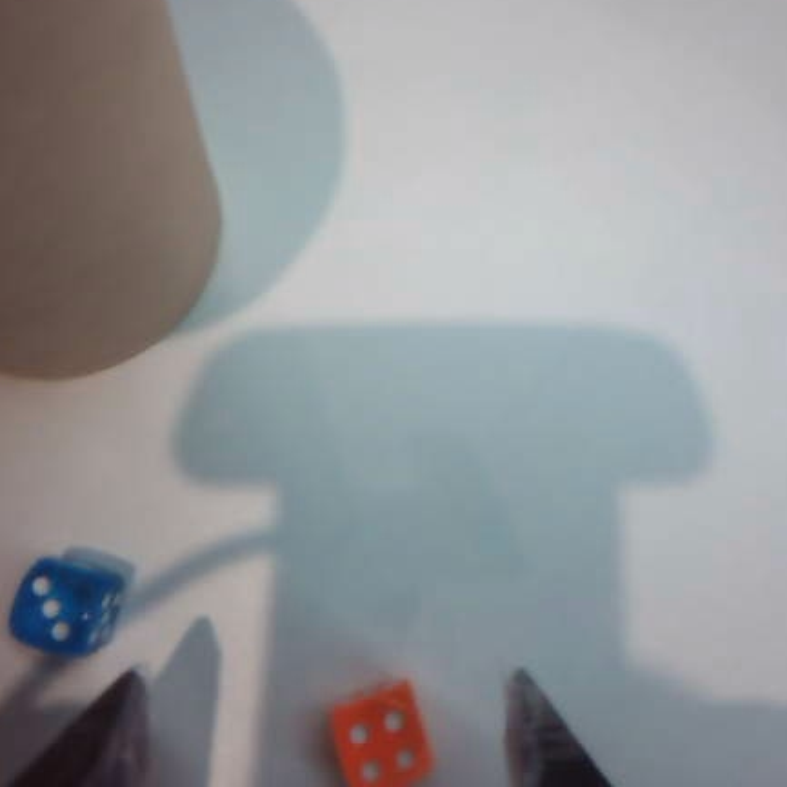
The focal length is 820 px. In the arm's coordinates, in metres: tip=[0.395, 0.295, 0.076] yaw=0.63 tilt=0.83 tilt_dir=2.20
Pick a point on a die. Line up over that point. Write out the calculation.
Die: at (380, 737)
Where the gripper would land: (346, 649)
Error right in the picture ≈ 0.007 m
Error up in the picture ≈ -0.011 m
Picture right, in the arm's axes = (cos(yaw), sin(yaw)) = (cos(0.63), sin(0.63)) = (0.808, 0.589)
Picture up, in the arm's axes = (-sin(yaw), cos(yaw)) = (-0.589, 0.808)
Move = error right · picture right + error up · picture up = 0.007 · (0.808, 0.589) + (-0.011) · (-0.589, 0.808) = (0.012, -0.005) m
Target = tip + move = (0.395, 0.295) + (0.012, -0.005) = (0.407, 0.290) m
Length of the move = √(0.012² + (-0.005)²) = 0.013 m
Lined up already (within 0.02 m)? 0.013 < 0.02, so yes
